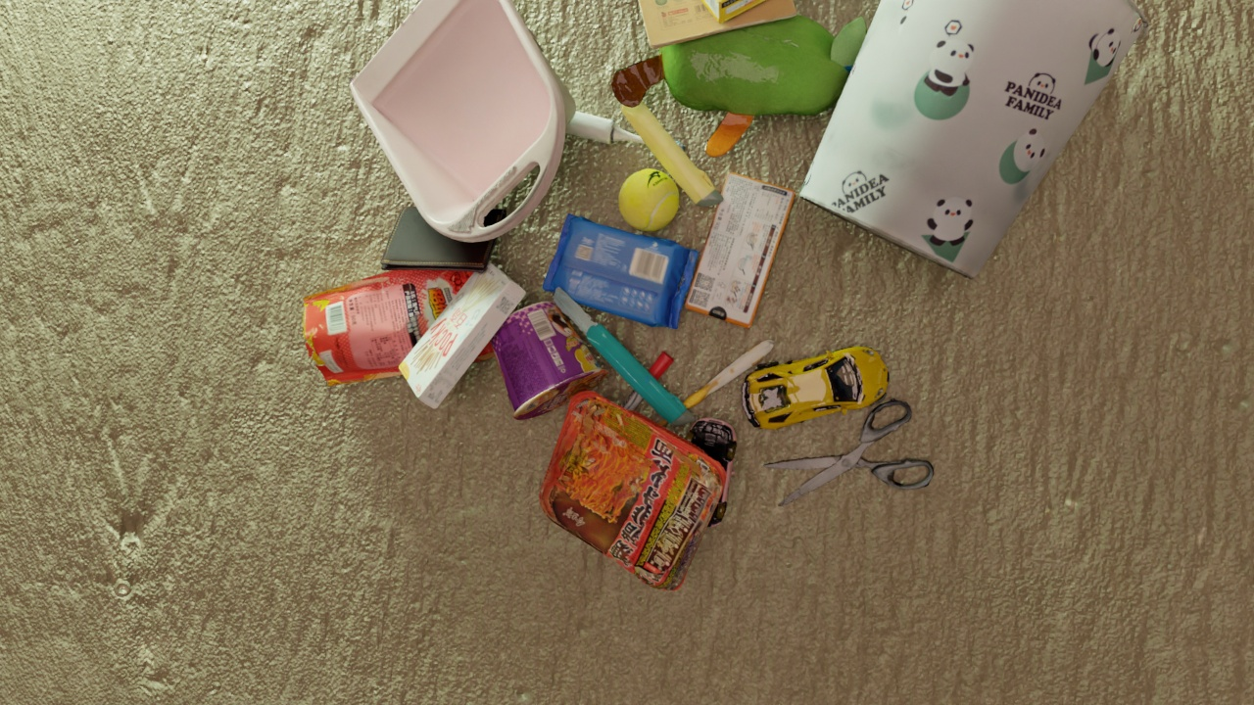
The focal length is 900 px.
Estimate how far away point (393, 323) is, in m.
0.98
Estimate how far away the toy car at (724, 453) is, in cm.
97.4
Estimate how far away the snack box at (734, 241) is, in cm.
96.1
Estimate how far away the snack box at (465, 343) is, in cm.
96.1
